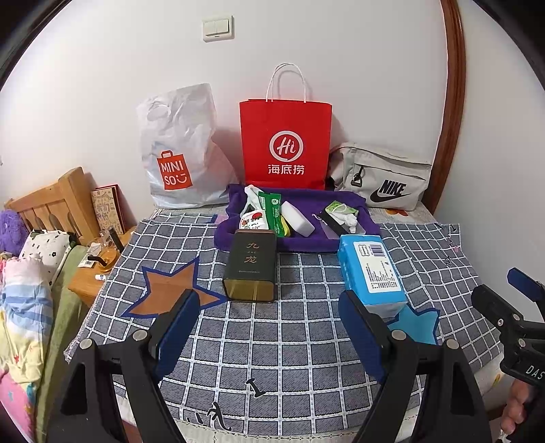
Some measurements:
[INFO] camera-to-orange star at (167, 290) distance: 0.349 m.
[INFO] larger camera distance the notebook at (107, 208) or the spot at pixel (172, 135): The notebook at (107, 208).
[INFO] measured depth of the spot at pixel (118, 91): 0.445 m.
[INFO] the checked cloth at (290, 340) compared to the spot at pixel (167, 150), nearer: The checked cloth at (290, 340).
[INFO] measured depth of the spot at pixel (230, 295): 0.335 m.
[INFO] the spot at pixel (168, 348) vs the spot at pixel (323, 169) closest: The spot at pixel (168, 348).
